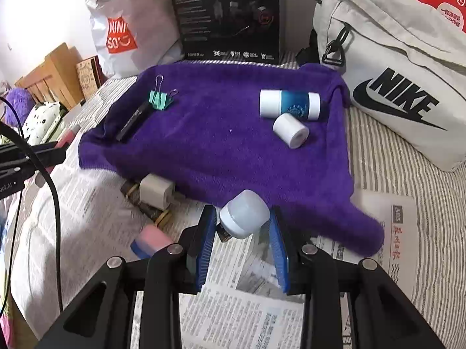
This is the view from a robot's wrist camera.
What distance is the small white-capped bottle from the camera at? Give it in centimetres.

About 10.5cm.

How wide does the hand have to open to take the small white-capped bottle? Give it in centimetres.

About 2.2cm.

What's the spatial distance between the purple towel at (225,147) and the small white-capped bottle at (244,216)? Give it in centimetres.

About 14.2cm.

How far into the scene is the purple towel, counting from the camera? Give it in centimetres.

About 23.8cm.

